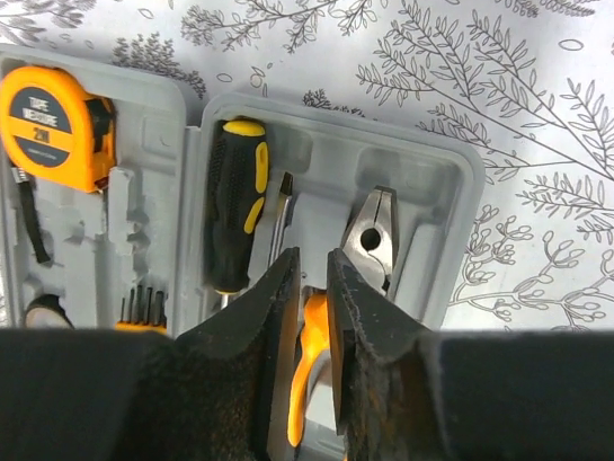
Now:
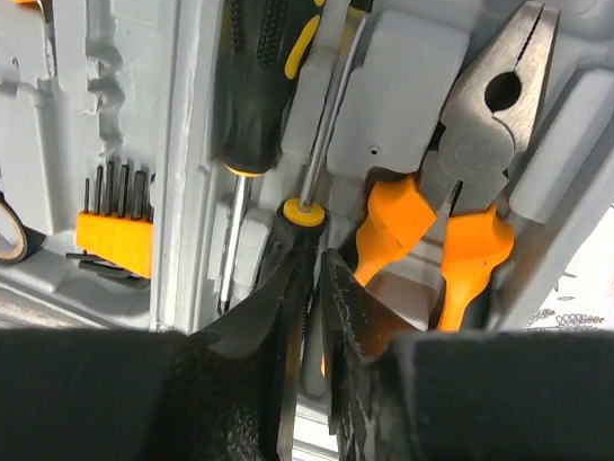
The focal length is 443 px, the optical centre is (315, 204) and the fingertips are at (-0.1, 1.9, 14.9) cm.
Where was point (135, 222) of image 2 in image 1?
[155, 328]
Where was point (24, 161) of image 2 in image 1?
[82, 287]
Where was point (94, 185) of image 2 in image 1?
[127, 302]
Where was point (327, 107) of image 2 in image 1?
[272, 250]
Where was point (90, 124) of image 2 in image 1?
[127, 262]
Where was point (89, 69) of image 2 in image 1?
[128, 228]
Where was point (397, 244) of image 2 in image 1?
[323, 337]
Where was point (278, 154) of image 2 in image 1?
[246, 280]
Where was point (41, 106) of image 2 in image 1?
[96, 251]
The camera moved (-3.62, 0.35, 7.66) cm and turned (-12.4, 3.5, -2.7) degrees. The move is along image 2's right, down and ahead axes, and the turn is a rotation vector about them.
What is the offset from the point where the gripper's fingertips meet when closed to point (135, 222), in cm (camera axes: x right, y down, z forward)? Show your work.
Same point in image 1: (155, 328)
Lens distortion: small
Without the rotation = (155, 328) rotated by (12.4, -3.5, 2.7) degrees = (126, 223)
Shift in x = 126 − 135 = -9 px, too small to triangulate
Depth ≈ 18.1 cm
Right of the camera = (x − centre x) × depth ÷ focal length = (135 − 315) × 18.1 ÷ 443 = -7.4 cm
Down from the camera = (y − centre y) × depth ÷ focal length = (222 − 204) × 18.1 ÷ 443 = 0.7 cm
Offset = (right, down, depth) − fingertips = (-7.4, 0.7, 18.1) − (-0.1, 1.9, 14.9) = (-7.3, -1.2, 3.2) cm
Would closing now pinch that exact spot? no
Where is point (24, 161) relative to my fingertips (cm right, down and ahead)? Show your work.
Same point in image 1: (82, 287)
Lens distortion: small, but the shift is too small to rely on once the turn is undone
Depth ≈ 17.5 cm
Right of the camera ≈ -11.7 cm
Down from the camera ≈ -1.7 cm
Offset = (right, down, depth) − fingertips = (-11.7, -1.7, 17.5) − (-0.1, 1.9, 14.9) = (-11.6, -3.6, 2.6) cm
Would closing now pinch that exact spot? no
